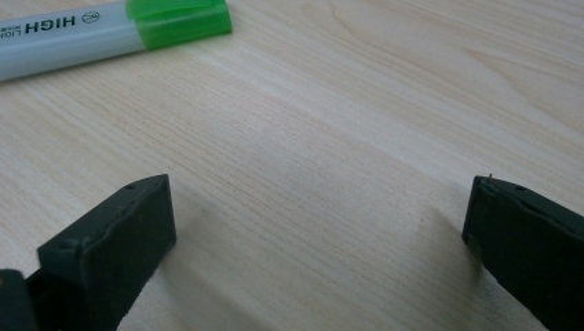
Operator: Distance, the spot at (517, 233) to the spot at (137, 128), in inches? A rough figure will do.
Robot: ~5 in
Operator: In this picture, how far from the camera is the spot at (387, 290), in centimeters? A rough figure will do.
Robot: ~9 cm
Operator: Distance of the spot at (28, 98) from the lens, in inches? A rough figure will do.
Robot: ~5 in
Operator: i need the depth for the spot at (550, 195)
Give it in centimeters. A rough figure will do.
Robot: ~10 cm
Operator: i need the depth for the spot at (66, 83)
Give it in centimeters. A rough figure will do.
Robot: ~13 cm
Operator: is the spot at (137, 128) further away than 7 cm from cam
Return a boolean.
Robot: true
